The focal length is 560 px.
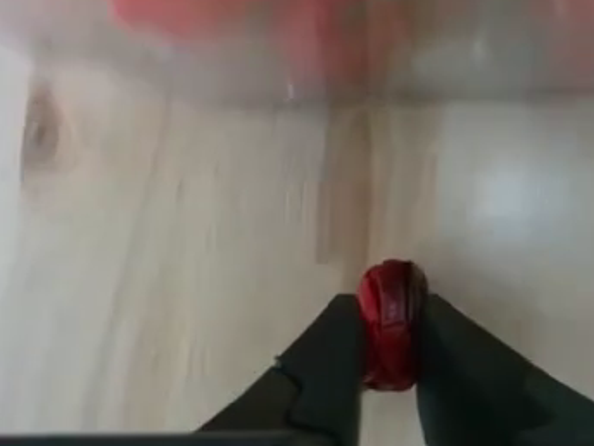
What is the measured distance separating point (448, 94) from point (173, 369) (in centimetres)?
8.0

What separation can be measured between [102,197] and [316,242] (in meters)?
0.047

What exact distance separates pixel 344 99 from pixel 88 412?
0.085m

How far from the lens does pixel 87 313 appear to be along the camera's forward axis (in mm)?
122

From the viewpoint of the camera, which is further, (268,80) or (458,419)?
(268,80)

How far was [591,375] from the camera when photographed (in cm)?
10.7

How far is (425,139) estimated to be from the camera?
0.111 meters

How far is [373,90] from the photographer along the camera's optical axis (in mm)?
113

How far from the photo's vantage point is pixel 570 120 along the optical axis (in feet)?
0.352

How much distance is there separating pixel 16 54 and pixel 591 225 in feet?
0.411

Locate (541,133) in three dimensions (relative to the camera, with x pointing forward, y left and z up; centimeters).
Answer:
(10.8, -4.9, 1.8)

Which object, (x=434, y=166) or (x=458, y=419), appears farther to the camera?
(x=434, y=166)

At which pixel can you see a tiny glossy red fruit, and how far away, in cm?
(391,322), 9.8 cm

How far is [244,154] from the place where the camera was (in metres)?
0.117

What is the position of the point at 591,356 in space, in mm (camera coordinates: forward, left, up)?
(107, -59, -27)

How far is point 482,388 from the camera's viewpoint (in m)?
0.067

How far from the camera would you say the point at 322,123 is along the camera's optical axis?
4.50 inches

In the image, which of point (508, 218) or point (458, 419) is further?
point (508, 218)
